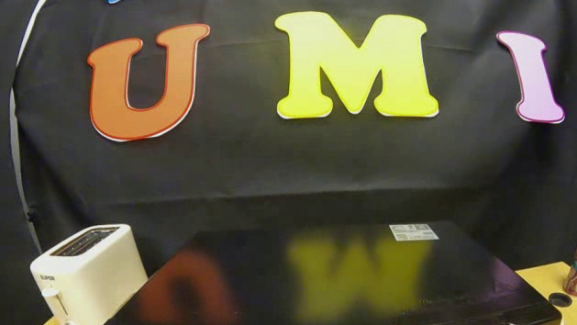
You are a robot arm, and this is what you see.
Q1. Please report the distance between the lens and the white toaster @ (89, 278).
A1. 0.298 m.

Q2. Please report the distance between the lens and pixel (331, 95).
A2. 0.547 m.

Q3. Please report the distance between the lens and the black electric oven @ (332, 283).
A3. 0.181 m.

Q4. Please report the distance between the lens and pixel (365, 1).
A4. 0.538 m.

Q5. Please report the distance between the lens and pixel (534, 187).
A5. 0.510 m.

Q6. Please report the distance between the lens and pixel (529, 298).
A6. 0.120 m.

